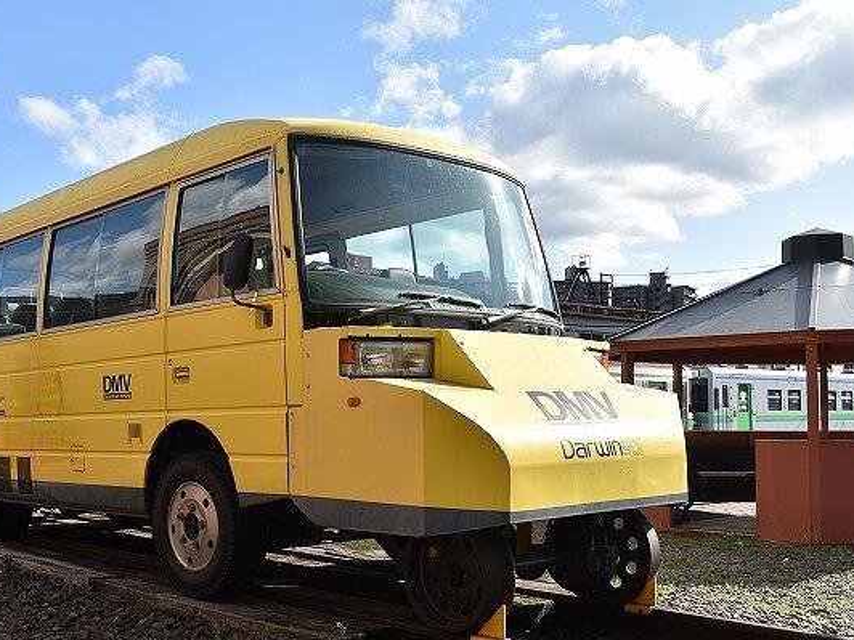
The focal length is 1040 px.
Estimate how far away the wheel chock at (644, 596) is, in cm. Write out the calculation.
Edge pixels: (657, 576), (625, 611)
Actual size ≈ 27.5 cm
Apparent size = √((657 - 625)² + (611 - 576)²) = 47 px
Distance from the camera = focal length × actual size / apparent size = 1040 × 27.5 / 47 = 608.5 cm
